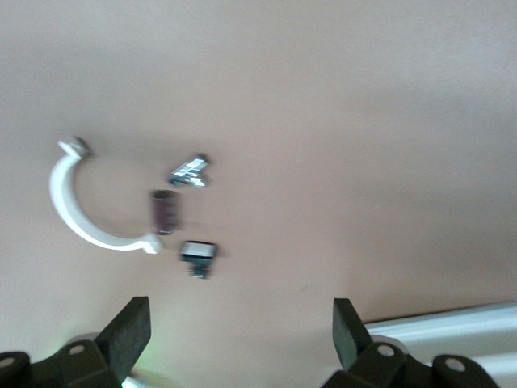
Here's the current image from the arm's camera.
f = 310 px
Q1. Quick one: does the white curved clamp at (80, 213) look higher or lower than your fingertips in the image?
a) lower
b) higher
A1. b

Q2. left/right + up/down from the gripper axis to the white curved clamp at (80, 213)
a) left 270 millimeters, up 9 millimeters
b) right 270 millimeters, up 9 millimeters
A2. a

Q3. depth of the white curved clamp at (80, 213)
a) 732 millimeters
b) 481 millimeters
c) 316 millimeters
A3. b

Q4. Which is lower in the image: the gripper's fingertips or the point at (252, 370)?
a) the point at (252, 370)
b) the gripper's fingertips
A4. a

